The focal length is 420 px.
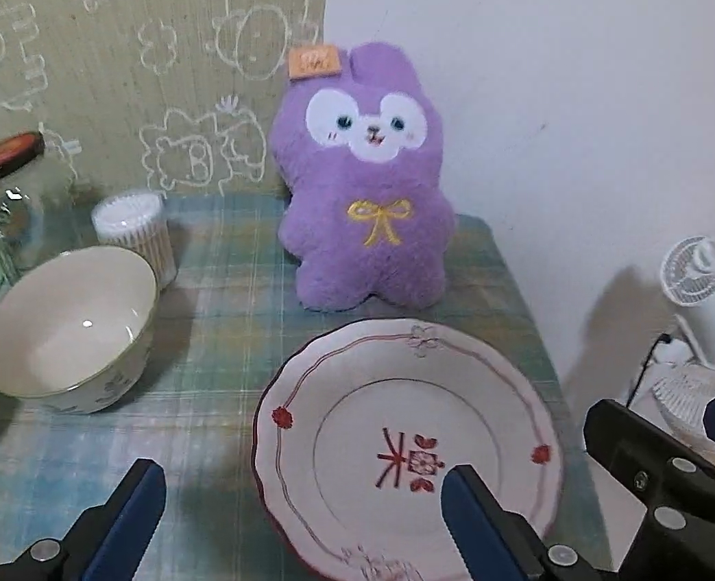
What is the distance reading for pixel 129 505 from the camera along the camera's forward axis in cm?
7.6

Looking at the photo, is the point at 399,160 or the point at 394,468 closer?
the point at 394,468

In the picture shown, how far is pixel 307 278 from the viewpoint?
309 millimetres

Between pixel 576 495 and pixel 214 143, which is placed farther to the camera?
pixel 214 143

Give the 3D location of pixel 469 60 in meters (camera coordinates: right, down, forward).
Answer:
(0.111, -0.219, 0.346)

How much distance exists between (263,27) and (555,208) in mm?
374

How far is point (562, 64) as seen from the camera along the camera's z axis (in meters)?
0.347

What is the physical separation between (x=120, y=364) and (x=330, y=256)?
159 millimetres

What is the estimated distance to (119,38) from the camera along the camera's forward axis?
0.934ft

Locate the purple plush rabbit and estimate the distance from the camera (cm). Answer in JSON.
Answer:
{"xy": [369, 189], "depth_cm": 28.8}

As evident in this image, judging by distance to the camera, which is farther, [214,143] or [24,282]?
[214,143]

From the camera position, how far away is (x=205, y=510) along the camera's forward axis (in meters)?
0.200

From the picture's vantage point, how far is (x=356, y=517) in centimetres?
20.5

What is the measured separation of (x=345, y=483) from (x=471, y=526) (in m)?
0.148

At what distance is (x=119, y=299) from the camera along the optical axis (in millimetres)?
250

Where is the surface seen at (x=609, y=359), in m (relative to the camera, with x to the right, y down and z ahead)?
(0.496, 0.114, 0.711)

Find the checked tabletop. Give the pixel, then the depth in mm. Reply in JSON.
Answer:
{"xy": [215, 368], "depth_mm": 272}

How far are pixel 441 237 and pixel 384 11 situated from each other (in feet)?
0.680

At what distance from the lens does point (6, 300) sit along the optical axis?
21.0 centimetres
